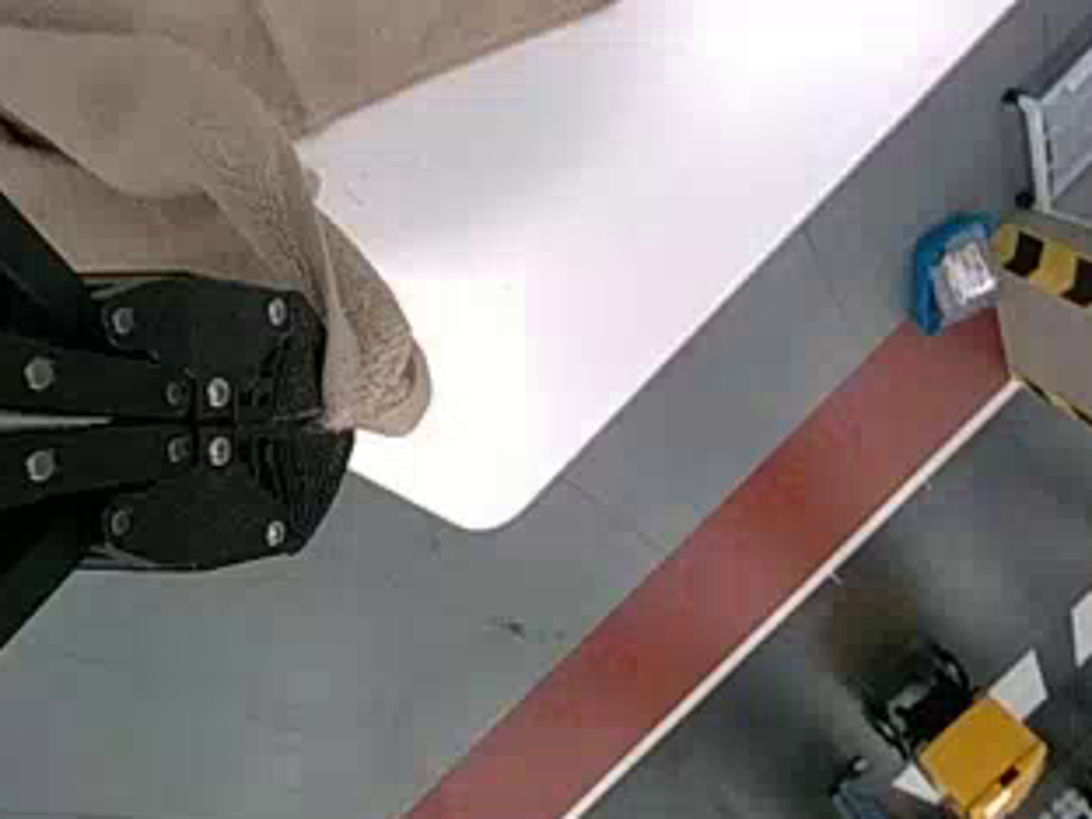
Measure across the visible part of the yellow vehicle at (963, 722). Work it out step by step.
Actual size ≈ 50.7 cm
Endpoints: (922, 764), (989, 697)
Apparent size = √((989 − 922)² + (764 − 697)²) = 95 px
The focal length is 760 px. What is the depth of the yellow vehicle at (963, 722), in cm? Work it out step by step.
Depth = focal length × actual size / apparent size = 760 × 50.7 / 95 = 405.6 cm
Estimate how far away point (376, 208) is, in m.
0.414
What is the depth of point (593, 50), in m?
0.428
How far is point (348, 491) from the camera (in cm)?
152.6
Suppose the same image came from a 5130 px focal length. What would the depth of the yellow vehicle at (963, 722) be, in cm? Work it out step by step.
Depth = focal length × actual size / apparent size = 5130 × 50.7 / 95 = 2737.8 cm
